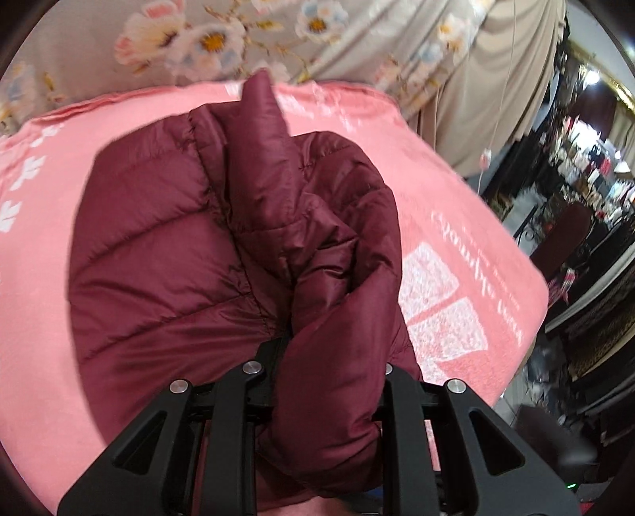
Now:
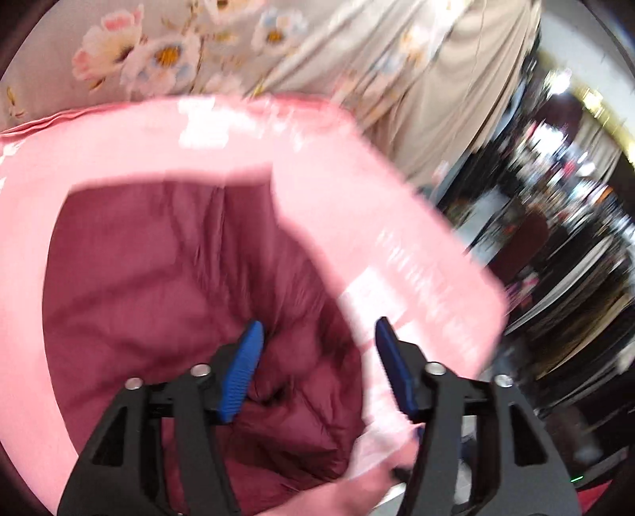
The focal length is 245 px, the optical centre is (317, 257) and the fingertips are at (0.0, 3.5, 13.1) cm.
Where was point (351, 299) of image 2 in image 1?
[408, 269]
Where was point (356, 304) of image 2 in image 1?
[414, 274]
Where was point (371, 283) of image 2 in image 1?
[426, 257]
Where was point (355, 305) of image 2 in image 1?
[412, 275]
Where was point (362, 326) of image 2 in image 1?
[419, 295]
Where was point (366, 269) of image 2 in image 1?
[421, 244]
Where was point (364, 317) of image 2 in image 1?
[421, 288]
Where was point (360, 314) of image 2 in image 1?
[417, 284]
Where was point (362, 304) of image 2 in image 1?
[419, 275]
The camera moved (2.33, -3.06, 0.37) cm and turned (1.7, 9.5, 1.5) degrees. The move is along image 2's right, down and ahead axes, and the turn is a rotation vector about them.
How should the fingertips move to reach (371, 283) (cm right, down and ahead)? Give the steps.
Same point in image 1: (426, 257)
Lens distortion: small
Without the rotation = (426, 257) rotated by (-1.7, -9.5, -1.5) degrees = (380, 262)
Parallax in y = 262 - 283 = -21 px
Pixels from centre = 262 - 257 = 5 px
Depth = (focal length × move down - pixels from centre × move ahead) / parallax = (245 × (-3.06) - 5 × 0.37) / (-21) = (-749.7 - 1.85) / (-21) = -751.55 / (-21) = 35.8 cm
Right of the camera ≈ 8.1 cm
Down from the camera ≈ 3.8 cm
From the fingertips = (right, down, depth) - fingertips = (8.1, 3.8, 35.8) - (0.0, 3.5, 13.1) = (8.1, 0.3, 22.7) cm
Between the fingers? no
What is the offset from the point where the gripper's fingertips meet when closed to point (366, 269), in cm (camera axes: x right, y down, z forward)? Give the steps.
Same point in image 1: (421, 244)
Lens distortion: too large to triangulate
Depth by eye ≈ 37.5 cm
Right of the camera ≈ 7.7 cm
Down from the camera ≈ 1.8 cm
From the fingertips = (right, down, depth) - fingertips = (7.7, 1.8, 37.5) - (0.0, 3.5, 13.1) = (7.7, -1.7, 24.4) cm
Between the fingers? no
